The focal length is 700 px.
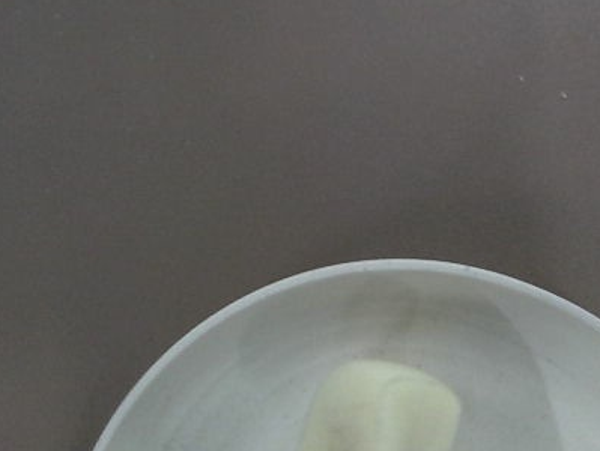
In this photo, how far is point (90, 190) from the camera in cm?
25.4

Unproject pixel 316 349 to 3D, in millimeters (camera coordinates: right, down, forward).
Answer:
(6, 41, 233)

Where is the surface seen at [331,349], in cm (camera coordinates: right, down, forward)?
(1.1, 4.1, 23.3)

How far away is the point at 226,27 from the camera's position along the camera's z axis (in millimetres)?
245

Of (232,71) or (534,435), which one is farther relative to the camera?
(232,71)

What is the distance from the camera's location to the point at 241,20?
0.801 ft

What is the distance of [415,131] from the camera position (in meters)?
0.229

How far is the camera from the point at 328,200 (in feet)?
0.771

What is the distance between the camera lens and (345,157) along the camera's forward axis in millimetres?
234

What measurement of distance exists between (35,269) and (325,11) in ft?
0.450

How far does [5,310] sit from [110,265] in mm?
41

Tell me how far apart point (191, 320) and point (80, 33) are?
11.2 centimetres

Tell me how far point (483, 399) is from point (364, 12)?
13.5 cm

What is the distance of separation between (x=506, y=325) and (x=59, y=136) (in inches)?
6.66

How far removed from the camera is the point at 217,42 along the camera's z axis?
0.245 meters

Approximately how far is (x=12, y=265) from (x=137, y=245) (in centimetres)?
4.7

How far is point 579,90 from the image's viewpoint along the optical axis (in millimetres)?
219

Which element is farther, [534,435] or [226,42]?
[226,42]

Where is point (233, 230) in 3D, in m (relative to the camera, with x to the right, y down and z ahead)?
(-0.022, 0.002, 0.241)

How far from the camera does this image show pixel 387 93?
0.760ft
